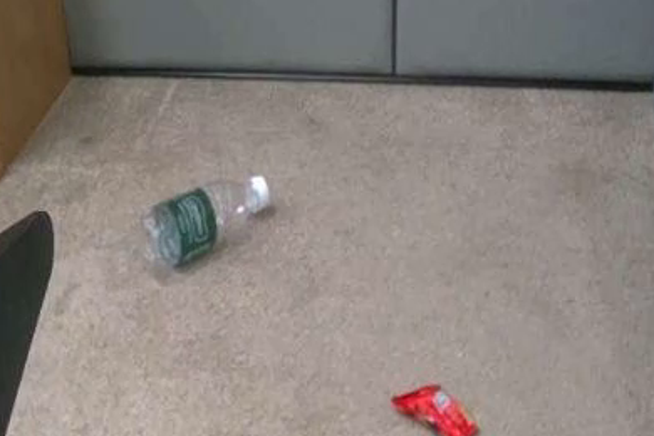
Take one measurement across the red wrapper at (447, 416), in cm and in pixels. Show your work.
Physical size ≈ 6.8 cm
Endpoints: (410, 392), (475, 435)
Size in the image = √((475 - 410)² + (435 - 392)²) = 78 px
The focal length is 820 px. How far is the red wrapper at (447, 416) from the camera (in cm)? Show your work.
Depth = focal length × physical size / size in the image = 820 × 6.8 / 78 = 71.5 cm
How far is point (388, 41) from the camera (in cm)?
128.8
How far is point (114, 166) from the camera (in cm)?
112.9
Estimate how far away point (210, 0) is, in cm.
130.3
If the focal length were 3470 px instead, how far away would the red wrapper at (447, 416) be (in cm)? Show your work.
Depth = focal length × physical size / size in the image = 3470 × 6.8 / 78 = 302.5 cm
